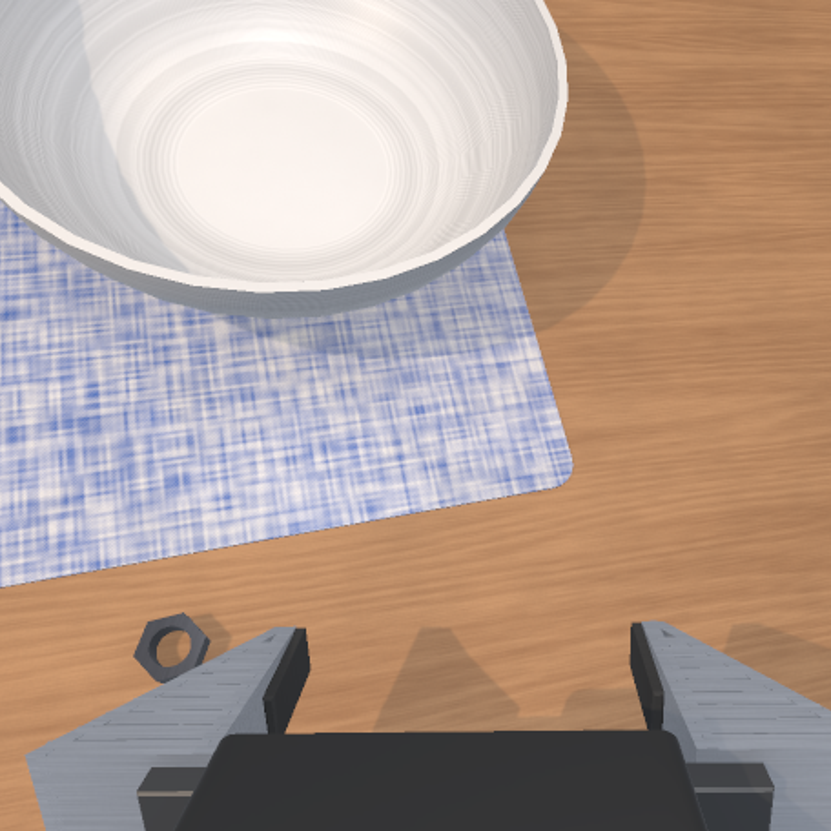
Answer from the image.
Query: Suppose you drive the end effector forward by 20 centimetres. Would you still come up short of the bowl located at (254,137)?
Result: No
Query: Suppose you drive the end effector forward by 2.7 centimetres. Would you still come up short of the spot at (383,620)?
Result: Yes
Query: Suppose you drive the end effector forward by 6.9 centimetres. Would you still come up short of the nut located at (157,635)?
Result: No
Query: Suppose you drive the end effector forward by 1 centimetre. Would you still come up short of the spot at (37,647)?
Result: Yes
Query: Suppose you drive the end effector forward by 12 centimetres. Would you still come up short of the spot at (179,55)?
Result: Yes
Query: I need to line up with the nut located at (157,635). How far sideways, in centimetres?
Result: left by 8.6
